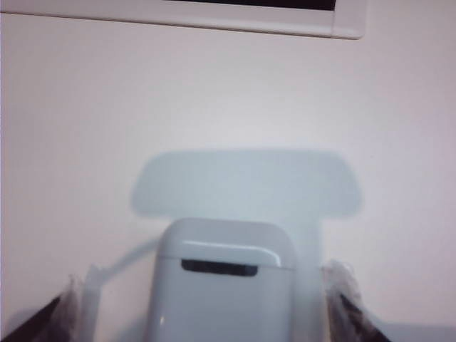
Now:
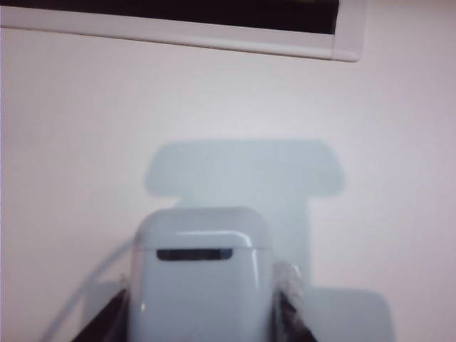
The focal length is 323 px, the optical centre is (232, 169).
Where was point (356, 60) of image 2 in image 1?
[358, 38]
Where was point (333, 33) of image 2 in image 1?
[332, 9]
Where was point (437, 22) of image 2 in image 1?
out of view
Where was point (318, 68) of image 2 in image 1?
[318, 45]
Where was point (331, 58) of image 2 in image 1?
[332, 36]
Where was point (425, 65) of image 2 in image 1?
[431, 41]
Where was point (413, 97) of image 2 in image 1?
[420, 74]
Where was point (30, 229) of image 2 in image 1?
out of view
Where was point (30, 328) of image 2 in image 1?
out of view
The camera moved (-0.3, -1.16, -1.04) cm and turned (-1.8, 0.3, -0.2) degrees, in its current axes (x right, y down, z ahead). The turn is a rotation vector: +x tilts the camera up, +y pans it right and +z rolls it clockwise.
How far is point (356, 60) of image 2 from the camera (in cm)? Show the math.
In image 1: (358, 38)
Lens distortion: small
Corrected for the turn = (358, 38) rotated by (1.8, -0.3, 0.2) degrees = (358, 27)
Disparity in y = 27 - 60 = -33 px
Pixels from centre = 27 - 169 = -142 px
Depth = (focal length × move down - pixels from centre × move ahead) / disparity = (323 × (-1.16) - (-142) × (-1.04)) / (-33) = (-374.68 - 147.68) / (-33) = -522.36 / (-33) = 15.8 cm
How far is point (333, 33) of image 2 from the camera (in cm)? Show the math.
In image 1: (332, 9)
Lens distortion: small
Corrected for the turn = (332, 9) rotated by (1.8, -0.3, 0.2) degrees = (332, -3)
Disparity in y = -3 - 33 = -36 px
Pixels from centre = -3 - 169 = -172 px
Depth = (focal length × move down - pixels from centre × move ahead) / disparity = (323 × (-1.16) - (-172) × (-1.04)) / (-36) = (-374.68 - 178.88) / (-36) = -553.56 / (-36) = 15.4 cm
